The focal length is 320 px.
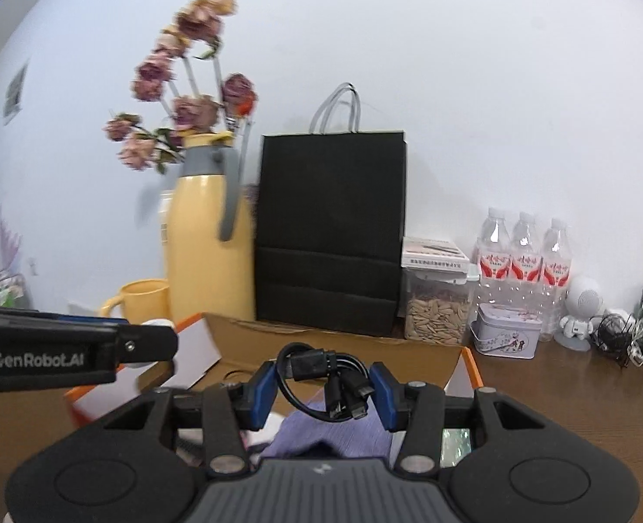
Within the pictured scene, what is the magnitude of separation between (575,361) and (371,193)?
448mm

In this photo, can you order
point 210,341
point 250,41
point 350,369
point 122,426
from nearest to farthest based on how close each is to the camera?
point 122,426 → point 350,369 → point 210,341 → point 250,41

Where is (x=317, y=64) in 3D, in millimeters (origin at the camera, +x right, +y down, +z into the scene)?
(-10, -407, 578)

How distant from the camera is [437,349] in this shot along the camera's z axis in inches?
12.86

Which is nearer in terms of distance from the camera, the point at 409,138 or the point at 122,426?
the point at 122,426

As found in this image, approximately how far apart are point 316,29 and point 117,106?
25.37 inches

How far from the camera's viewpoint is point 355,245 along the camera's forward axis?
0.510m

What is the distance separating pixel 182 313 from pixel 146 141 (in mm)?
313

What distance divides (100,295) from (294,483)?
1.160 meters

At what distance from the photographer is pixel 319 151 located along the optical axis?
512 mm

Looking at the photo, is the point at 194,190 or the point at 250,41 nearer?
the point at 194,190

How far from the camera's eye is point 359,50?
1.794 feet

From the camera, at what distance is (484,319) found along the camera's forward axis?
450mm

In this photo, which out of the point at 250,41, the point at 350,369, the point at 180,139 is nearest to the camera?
the point at 350,369

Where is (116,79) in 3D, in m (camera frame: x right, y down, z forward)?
(-0.640, -0.596, 0.753)

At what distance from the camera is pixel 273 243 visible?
0.560m

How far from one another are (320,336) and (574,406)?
0.350 metres

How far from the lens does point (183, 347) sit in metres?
0.346

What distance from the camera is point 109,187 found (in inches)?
32.44

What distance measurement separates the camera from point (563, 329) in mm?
484

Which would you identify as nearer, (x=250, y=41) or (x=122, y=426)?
(x=122, y=426)

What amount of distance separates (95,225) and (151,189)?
1.020 ft

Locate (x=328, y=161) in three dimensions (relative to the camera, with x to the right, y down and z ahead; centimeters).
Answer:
(1.1, -16.2, 50.8)
